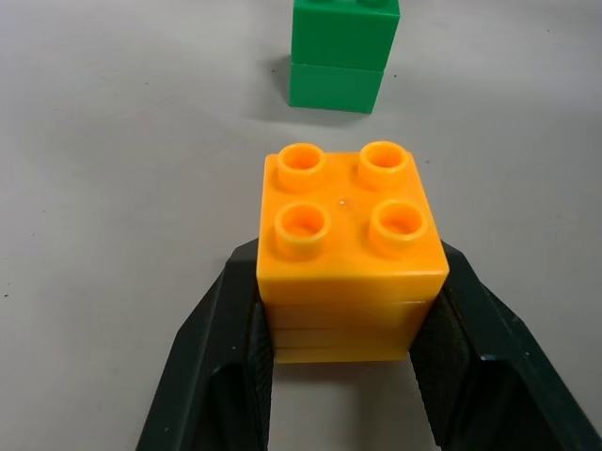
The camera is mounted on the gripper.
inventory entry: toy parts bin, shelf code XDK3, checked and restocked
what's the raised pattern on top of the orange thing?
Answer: four round hollow studs
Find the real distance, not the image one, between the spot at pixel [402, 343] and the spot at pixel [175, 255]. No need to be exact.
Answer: 7 cm
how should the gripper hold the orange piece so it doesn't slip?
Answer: grip it evenly on two opposite flat sides and keep it level.
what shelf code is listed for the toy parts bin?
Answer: XDK3
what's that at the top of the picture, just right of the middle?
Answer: green toy building bricks
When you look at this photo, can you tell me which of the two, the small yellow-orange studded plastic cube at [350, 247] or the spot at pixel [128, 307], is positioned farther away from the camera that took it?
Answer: the spot at pixel [128, 307]
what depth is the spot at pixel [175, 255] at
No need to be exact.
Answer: 11 cm
